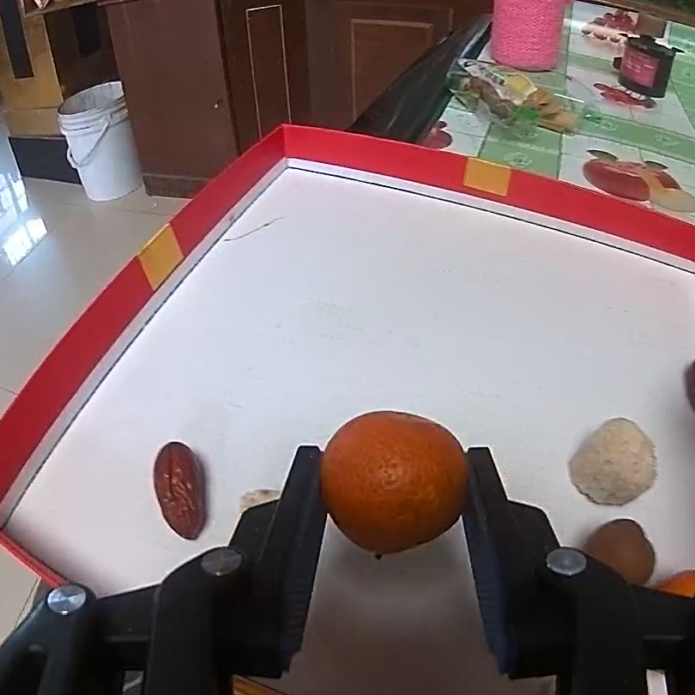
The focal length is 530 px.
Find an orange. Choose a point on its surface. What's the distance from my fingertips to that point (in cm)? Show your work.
Where the fingertips would meet: at (393, 461), depth ≈ 13.1 cm
Orange: at (391, 474), depth ≈ 10.0 cm
Forward = object depth - fingertip depth = 10.0 - 13.1 = -3.1 cm
Right of the fingertips ≈ 0.0 cm
Down from the fingertips ≈ -0.6 cm
Total distance = √(forward² + right² + down²) = √((-3.1)² + 0.0² + (-0.6)²) = 3.2 cm
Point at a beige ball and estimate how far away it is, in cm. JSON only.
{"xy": [615, 462], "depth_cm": 15.9}
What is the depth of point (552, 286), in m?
0.25
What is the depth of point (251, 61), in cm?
133.2
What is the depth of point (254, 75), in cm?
136.4
